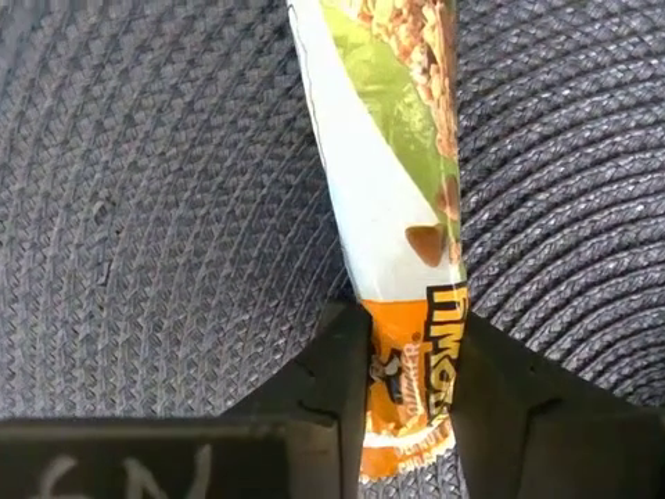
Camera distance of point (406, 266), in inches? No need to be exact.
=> The camera is 3 in from point (406, 266).
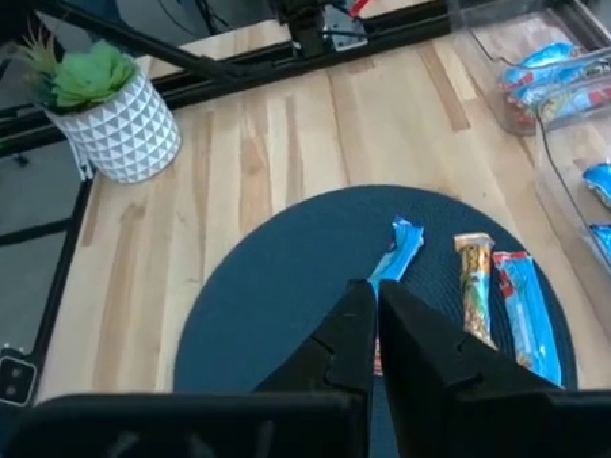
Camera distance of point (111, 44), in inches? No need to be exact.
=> The camera is 24 in from point (111, 44).
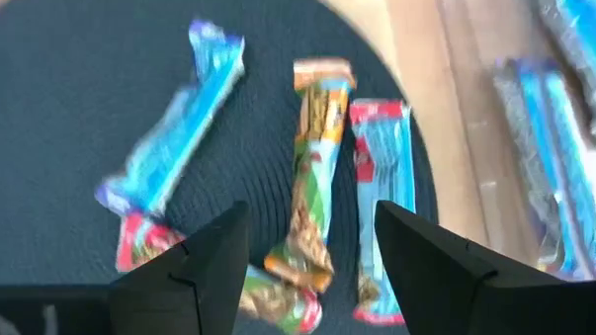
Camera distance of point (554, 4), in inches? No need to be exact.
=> The camera is 7 in from point (554, 4).
